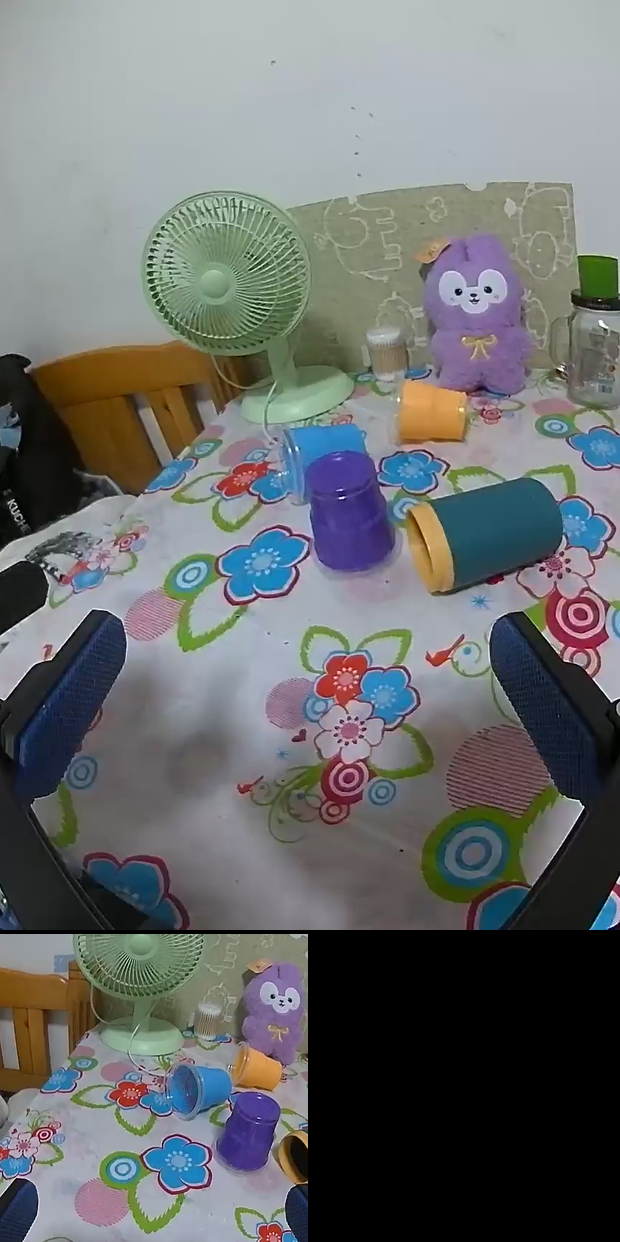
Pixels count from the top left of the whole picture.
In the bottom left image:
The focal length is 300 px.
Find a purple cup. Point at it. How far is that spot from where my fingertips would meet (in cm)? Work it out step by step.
Where the fingertips would meet: pixel (158, 1172), depth ≈ 13.1 cm
Purple cup: pixel (248, 1132), depth ≈ 31.3 cm
Ahead = object depth - fingertip depth = 31.3 - 13.1 = 18.2 cm
Right of the fingertips ≈ 9.7 cm
Down from the fingertips ≈ 0.5 cm
Distance = sqrt(ahead^2 + right^2 + down^2) = sqrt(18.2^2 + 9.7^2 + 0.5^2) = 20.6 cm
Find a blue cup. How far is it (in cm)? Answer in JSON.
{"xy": [198, 1089], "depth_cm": 38.3}
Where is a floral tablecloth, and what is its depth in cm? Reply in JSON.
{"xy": [137, 1223], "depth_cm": 27.2}
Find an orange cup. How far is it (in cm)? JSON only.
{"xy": [257, 1066], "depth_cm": 47.2}
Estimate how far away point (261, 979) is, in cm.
57.6
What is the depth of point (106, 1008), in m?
0.70
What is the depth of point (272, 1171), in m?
0.34
